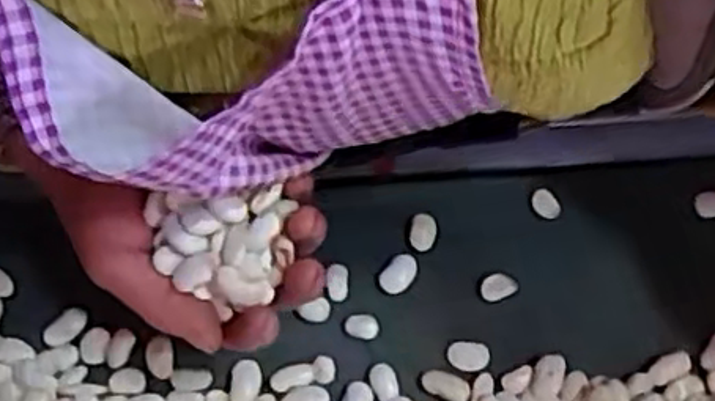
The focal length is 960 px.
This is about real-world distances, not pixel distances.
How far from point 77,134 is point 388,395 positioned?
19.7 cm

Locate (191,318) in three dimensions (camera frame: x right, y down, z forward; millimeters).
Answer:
(-65, 46, 384)

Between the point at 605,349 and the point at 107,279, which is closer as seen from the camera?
the point at 107,279

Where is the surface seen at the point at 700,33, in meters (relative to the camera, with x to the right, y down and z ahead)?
(0.101, -0.050, 0.277)

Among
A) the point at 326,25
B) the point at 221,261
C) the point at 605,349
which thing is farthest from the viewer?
the point at 605,349

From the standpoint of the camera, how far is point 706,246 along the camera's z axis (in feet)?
1.492

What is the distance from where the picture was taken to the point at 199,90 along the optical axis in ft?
1.072

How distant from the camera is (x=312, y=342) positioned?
0.455 metres

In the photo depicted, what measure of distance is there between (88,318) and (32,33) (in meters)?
0.209

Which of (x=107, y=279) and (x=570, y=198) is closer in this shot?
(x=107, y=279)

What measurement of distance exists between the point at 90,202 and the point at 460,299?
0.173m

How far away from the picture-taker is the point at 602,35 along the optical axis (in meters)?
0.263

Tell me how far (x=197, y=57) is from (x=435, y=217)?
0.188 m

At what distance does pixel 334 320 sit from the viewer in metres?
0.457

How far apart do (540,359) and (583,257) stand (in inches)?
2.22

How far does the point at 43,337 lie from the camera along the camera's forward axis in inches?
18.37

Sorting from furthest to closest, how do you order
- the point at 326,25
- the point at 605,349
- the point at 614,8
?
the point at 605,349, the point at 326,25, the point at 614,8

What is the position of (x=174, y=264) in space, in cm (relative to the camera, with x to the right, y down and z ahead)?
(-7.3, 2.6, 39.2)

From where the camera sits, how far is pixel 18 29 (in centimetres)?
28.7

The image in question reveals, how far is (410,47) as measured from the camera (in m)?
0.295

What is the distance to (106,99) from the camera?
31.2 centimetres

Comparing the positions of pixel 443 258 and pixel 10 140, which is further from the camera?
pixel 443 258

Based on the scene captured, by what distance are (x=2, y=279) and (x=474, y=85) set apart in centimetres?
28.1
